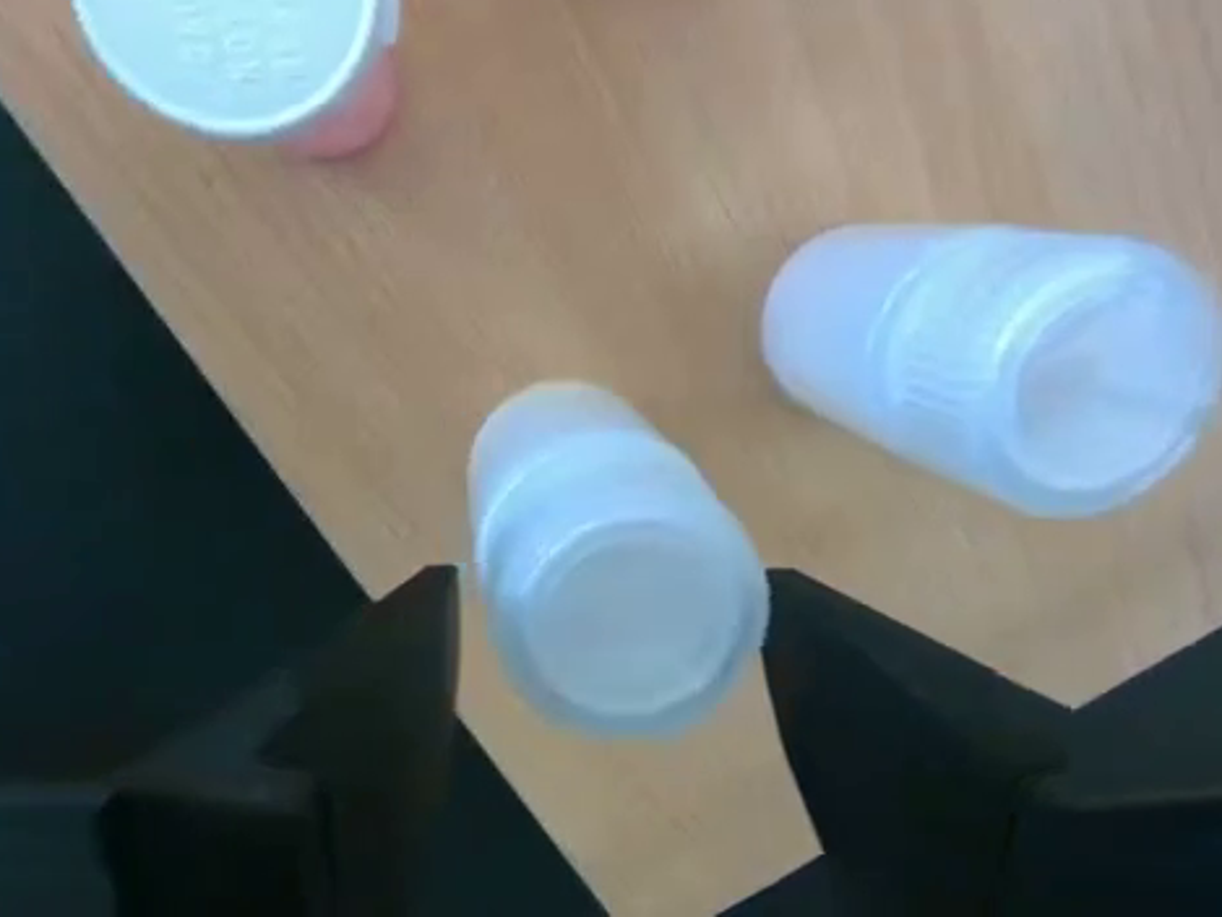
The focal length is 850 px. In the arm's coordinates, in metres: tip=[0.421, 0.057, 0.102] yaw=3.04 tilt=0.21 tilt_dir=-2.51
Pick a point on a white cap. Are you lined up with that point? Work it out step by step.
White cap: pixel (243, 53)
Spot straight below the gripper: (614, 602)
Gap right in the picture ≈ -0.038 m
Gap up in the picture ≈ 0.061 m
Picture right, in the arm's axes = (cos(yaw), sin(yaw)) = (cos(3.04), sin(3.04)) = (-0.995, 0.101)
Picture up, in the arm's axes = (-sin(yaw), cos(yaw)) = (-0.101, -0.995)
Move = gap right * picture right + gap up * picture up = -0.038 * (-0.995, 0.101) + 0.061 * (-0.101, -0.995) = (0.032, -0.065) m
Goal = tip + move = (0.421, 0.057) + (0.032, -0.065) = (0.453, -0.008) m
Distance to move = sqrt(0.032^2 + (-0.065)^2) = 0.072 m
Lined up (within 0.02 m)? 0.072 >= 0.02, so no
